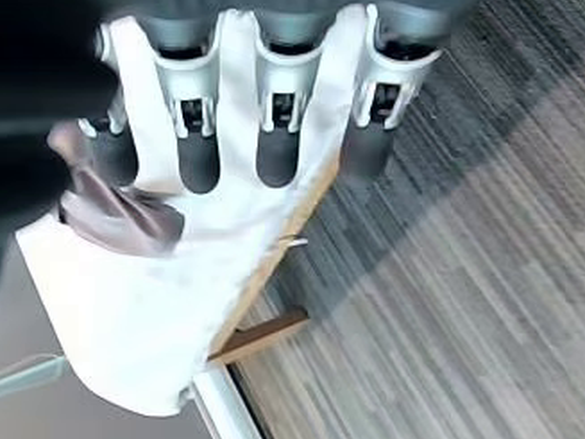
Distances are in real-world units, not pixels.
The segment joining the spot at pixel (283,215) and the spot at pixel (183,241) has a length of 13.2 cm.
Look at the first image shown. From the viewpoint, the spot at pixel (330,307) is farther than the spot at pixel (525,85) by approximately 50.5 cm.
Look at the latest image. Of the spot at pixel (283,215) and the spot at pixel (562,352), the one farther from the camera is the spot at pixel (562,352).
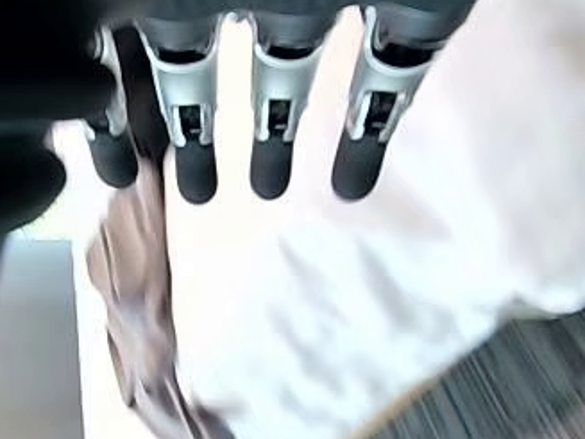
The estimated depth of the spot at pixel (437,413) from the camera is 109.8 cm.
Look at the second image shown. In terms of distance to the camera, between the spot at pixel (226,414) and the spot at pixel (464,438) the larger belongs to the spot at pixel (464,438).
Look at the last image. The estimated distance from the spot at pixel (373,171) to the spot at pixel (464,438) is 99.3 cm.
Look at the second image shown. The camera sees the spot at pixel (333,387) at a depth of 55.5 cm.
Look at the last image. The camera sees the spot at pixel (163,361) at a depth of 52.3 cm.
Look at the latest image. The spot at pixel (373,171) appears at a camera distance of 17.1 cm.
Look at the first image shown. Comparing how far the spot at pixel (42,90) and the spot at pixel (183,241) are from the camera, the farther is the spot at pixel (183,241).
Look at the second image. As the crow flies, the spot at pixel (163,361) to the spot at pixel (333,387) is 16.9 cm.
